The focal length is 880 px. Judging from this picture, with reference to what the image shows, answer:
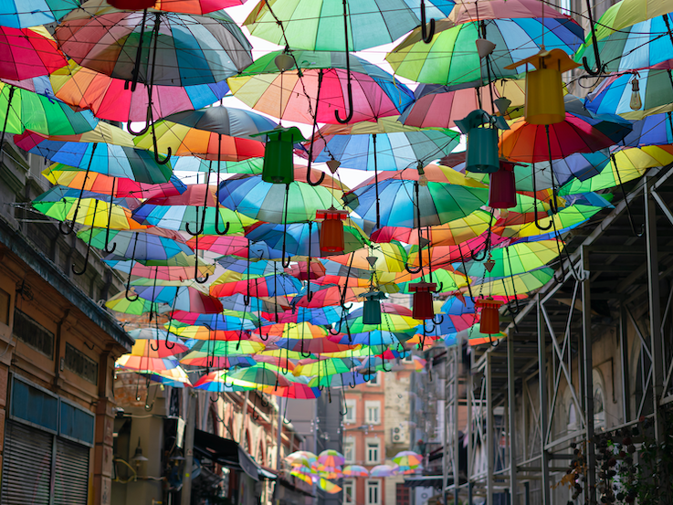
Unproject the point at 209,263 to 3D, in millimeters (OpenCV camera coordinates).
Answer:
(-2085, 180, 14445)

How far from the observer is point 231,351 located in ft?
62.3

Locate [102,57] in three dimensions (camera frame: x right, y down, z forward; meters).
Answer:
(-1.93, -1.61, 7.25)

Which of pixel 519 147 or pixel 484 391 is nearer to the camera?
pixel 519 147

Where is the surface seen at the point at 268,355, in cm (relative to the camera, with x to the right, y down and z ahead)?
(-158, 241, 2054)

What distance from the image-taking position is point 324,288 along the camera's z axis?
15.6 metres

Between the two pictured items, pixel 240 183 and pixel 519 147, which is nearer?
pixel 519 147

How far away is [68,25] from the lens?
23.2 feet

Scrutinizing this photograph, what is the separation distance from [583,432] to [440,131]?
7.40 metres

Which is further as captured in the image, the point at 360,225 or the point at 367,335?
the point at 367,335

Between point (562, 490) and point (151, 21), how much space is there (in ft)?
55.4

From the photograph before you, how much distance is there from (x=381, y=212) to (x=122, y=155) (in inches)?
131

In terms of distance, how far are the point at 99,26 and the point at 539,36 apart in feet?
12.2

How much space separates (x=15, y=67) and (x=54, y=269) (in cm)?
534

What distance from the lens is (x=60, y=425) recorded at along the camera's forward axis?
14133 millimetres

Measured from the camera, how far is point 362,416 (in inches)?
2654

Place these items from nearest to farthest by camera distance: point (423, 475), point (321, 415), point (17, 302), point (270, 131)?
point (270, 131) < point (17, 302) < point (423, 475) < point (321, 415)

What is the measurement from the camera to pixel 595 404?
19077 millimetres

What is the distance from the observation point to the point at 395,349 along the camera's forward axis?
19336 millimetres

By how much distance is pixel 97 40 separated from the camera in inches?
283

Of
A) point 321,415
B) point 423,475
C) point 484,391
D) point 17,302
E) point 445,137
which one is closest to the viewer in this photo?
point 445,137

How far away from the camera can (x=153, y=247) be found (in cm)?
1328

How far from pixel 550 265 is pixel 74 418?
8606 mm
